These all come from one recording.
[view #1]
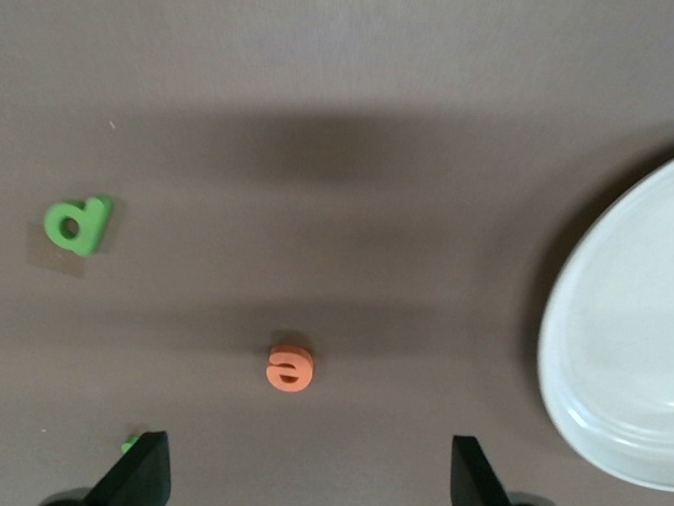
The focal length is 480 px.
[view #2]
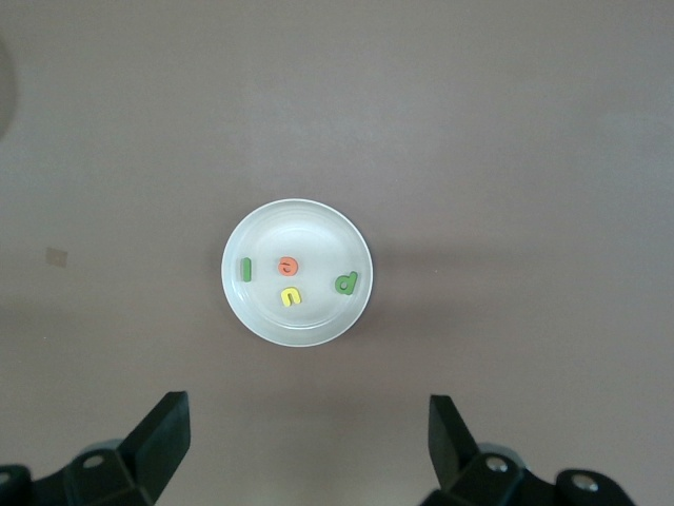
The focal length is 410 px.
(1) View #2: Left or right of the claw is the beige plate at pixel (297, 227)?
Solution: left
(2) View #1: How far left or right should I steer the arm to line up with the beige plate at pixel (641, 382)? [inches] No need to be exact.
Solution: right: 7
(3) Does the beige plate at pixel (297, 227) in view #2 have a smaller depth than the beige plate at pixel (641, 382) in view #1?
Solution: Nope.
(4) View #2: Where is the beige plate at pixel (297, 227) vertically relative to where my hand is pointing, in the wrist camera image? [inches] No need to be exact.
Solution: up: 2
